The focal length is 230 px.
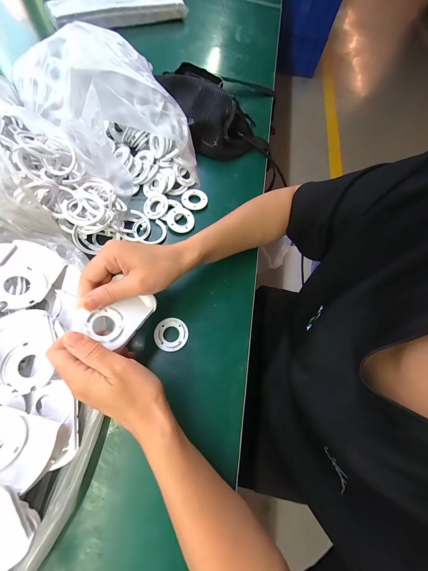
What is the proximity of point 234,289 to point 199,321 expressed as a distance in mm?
72

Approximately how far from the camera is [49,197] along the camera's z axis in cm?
32.8

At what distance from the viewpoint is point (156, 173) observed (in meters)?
0.40

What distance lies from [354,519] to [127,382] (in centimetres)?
22.4

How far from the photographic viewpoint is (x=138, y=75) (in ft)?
1.24

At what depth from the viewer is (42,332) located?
10.26 inches

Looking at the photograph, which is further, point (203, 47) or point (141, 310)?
point (203, 47)

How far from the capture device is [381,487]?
166 mm

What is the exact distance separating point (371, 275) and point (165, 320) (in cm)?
24.4

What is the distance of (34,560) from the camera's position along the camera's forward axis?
19.9 cm

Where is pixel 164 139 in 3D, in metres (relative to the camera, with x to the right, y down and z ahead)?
(-0.083, -0.245, 0.388)

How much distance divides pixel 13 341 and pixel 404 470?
36.7cm

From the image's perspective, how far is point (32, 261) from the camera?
0.922 ft

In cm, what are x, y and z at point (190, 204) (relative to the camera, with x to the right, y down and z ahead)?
(-4.1, -14.0, 40.0)

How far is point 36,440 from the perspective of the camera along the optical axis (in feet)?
0.74

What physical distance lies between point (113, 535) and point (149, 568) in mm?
44

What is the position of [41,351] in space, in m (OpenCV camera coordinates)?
(-0.191, 0.073, 0.257)

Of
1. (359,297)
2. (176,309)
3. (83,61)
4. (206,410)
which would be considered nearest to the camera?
(359,297)

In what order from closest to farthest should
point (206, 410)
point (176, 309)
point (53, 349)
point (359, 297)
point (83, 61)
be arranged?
1. point (53, 349)
2. point (359, 297)
3. point (206, 410)
4. point (176, 309)
5. point (83, 61)

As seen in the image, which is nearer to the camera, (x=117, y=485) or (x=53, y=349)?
(x=53, y=349)

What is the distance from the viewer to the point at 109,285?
23.6cm

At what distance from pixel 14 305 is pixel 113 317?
119 millimetres

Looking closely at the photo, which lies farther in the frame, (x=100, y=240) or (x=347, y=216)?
(x=100, y=240)
